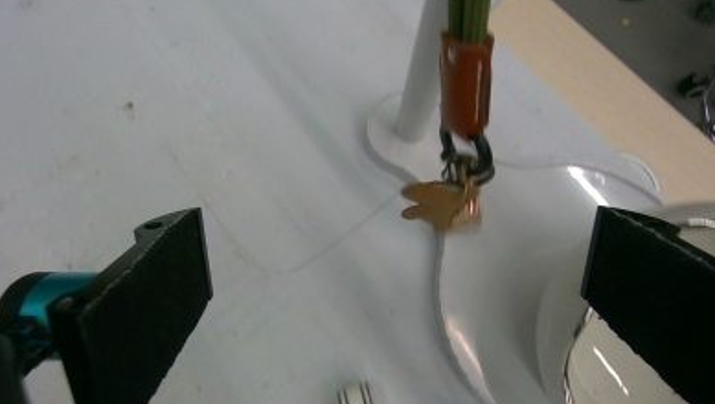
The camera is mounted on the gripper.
Q: From the camera, how far is the spot at pixel (x=155, y=22)?
A) 48.3 centimeters
B) 29.9 centimeters
A: B) 29.9 centimeters
Q: From the camera, how far is the shiny white bowl at (x=614, y=384)?
A) 42.3 centimeters
B) 10.9 centimeters
C) 21.4 centimeters
D) 5.5 centimeters
A: C) 21.4 centimeters
Q: From the camera, how far is the spot at pixel (x=677, y=333)?
A) 4.7 centimeters
B) 11.5 centimeters
C) 7.4 centimeters
A: C) 7.4 centimeters
Q: From the camera, how far is the spot at pixel (x=473, y=230)?
A) 36.8 centimeters
B) 24.3 centimeters
C) 84.4 centimeters
D) 55.7 centimeters
A: B) 24.3 centimeters
Q: From the camera, how far is the spot at pixel (x=407, y=118)?
A) 60.3 centimeters
B) 37.9 centimeters
C) 23.8 centimeters
D) 95.8 centimeters
A: C) 23.8 centimeters
Q: From the camera, how far is the spot at pixel (x=410, y=79)?
A) 11.6 centimeters
B) 21.4 centimeters
A: B) 21.4 centimeters
Q: Is the spot at pixel (x=410, y=210) at a shallower depth than the spot at pixel (x=669, y=333)?
A) Yes
B) No
A: B) No
Q: What is the true 3D distance from the shiny white bowl at (x=614, y=384) to the spot at pixel (x=473, y=230)?
A) 48.8 centimeters
B) 23.2 centimeters
C) 11.0 centimeters
D) 102.8 centimeters
A: C) 11.0 centimeters
